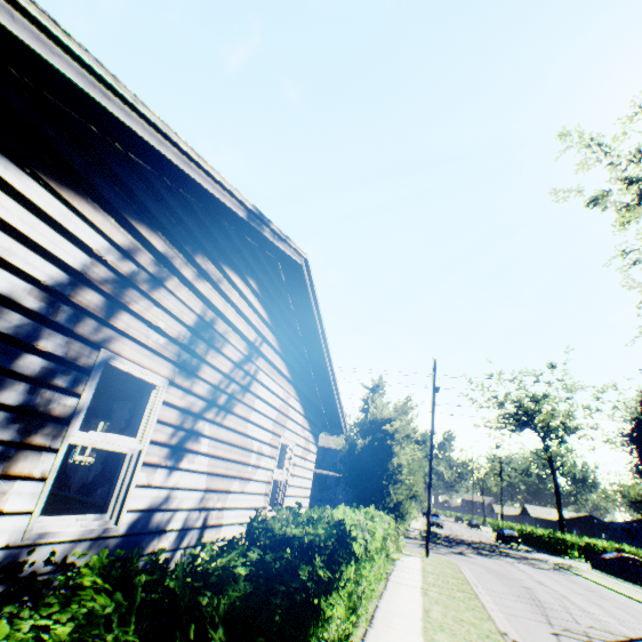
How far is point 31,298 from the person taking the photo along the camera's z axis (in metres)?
2.75

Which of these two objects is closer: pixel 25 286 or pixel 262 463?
pixel 25 286

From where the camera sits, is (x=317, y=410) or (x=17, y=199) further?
(x=317, y=410)

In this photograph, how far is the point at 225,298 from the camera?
17.8ft

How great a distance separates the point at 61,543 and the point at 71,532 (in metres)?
0.10

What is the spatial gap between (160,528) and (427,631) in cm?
762

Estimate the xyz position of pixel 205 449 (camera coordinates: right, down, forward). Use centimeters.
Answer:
(-163, 180, 501)

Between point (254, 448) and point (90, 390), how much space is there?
3763 millimetres

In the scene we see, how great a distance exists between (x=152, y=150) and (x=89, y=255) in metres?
1.09

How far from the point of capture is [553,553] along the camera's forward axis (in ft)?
134

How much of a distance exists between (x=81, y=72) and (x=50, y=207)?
1.00m

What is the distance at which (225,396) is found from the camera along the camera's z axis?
549 centimetres

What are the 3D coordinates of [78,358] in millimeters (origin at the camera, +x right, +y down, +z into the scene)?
(-2114, 327, 3127)

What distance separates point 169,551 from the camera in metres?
4.35

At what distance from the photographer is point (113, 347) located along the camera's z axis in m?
3.48

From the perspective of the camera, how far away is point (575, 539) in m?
40.9

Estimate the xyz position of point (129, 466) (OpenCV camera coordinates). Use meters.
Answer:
(-2.03, 1.54, 3.77)

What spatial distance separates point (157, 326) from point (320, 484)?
50096 mm

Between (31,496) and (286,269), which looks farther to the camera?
(286,269)

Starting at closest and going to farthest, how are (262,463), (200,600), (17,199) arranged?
1. (200,600)
2. (17,199)
3. (262,463)

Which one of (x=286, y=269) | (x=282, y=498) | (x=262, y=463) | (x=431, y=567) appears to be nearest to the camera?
(x=262, y=463)

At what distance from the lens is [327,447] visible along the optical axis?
49.8 metres

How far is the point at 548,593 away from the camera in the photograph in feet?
54.0
